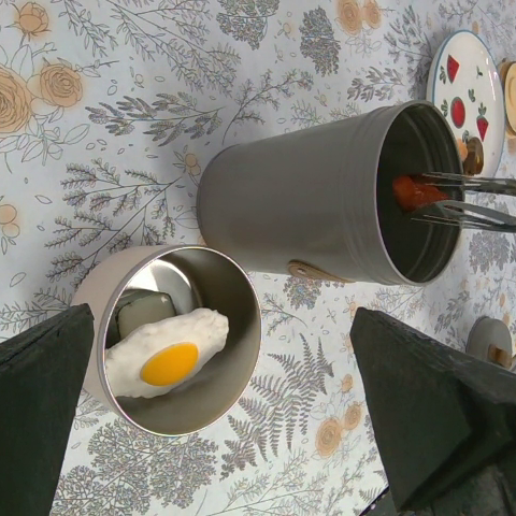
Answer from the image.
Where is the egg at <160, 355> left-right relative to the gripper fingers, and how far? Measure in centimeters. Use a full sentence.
The lateral shift required before the jaws line up with the egg at <160, 355> is 4.1 cm left.

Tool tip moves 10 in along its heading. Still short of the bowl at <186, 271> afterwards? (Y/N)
N

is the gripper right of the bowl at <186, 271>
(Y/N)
Y

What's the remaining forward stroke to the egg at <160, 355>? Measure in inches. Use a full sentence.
Along where the gripper points, the separation between its tips and the egg at <160, 355> is 2.2 in.

